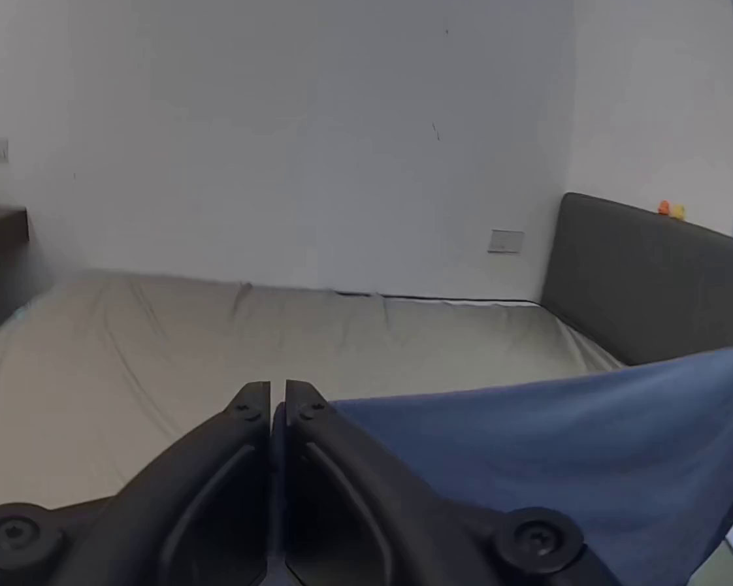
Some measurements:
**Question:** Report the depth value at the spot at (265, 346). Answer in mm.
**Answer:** 998 mm.

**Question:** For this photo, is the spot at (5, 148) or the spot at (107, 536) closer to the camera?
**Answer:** The spot at (107, 536).

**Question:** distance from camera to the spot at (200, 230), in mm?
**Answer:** 1234 mm.

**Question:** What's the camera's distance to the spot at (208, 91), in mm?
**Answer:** 1050 mm.

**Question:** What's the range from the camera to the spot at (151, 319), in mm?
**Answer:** 987 mm.

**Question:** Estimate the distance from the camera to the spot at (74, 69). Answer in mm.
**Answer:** 874 mm.

